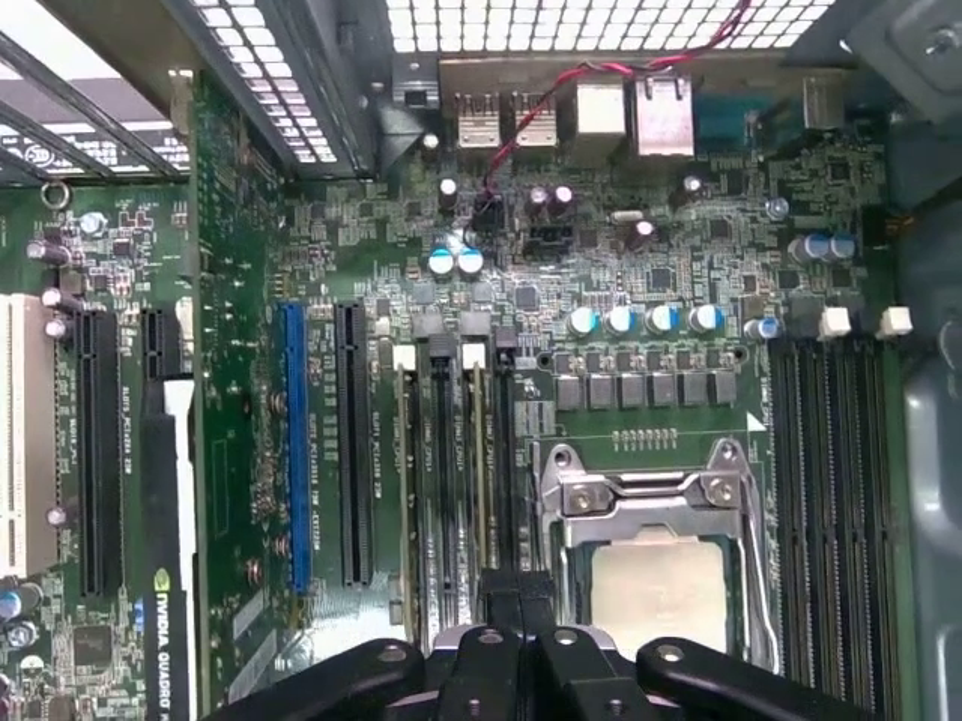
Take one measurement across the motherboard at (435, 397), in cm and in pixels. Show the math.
True span ~ 28.2 cm
Endpoints: (54, 398), (897, 396)
Span in pixels = sqrt((897 - 54)**2 + (398 - 396)**2) = 843 px
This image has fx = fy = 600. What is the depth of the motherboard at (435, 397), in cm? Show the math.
Distance = focal length * true span / span in pixels = 600 * 28.2 / 843 = 20.1 cm
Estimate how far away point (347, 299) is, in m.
0.198
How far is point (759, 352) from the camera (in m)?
0.202
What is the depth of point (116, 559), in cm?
19.0
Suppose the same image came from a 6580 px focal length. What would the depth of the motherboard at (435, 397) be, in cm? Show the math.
Distance = focal length * true span / span in pixels = 6580 * 28.2 / 843 = 220.1 cm
